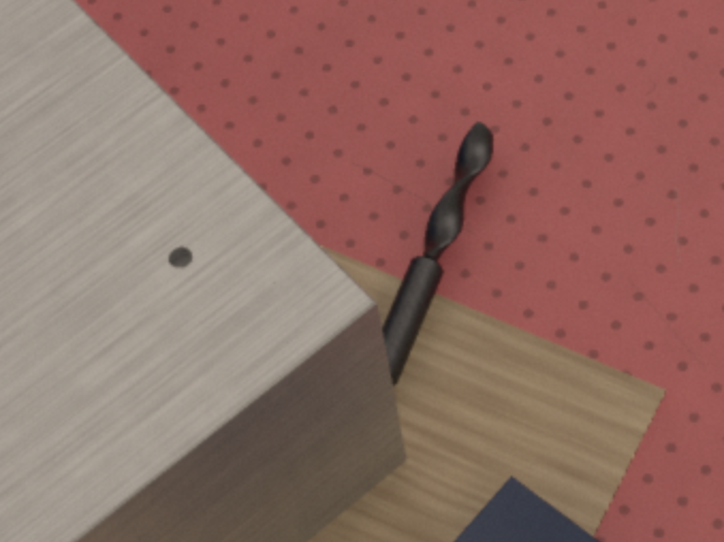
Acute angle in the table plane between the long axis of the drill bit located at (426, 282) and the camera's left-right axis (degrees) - 68°
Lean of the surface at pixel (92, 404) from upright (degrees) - 90°
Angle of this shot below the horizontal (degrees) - 60°
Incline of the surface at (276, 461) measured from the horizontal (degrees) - 90°
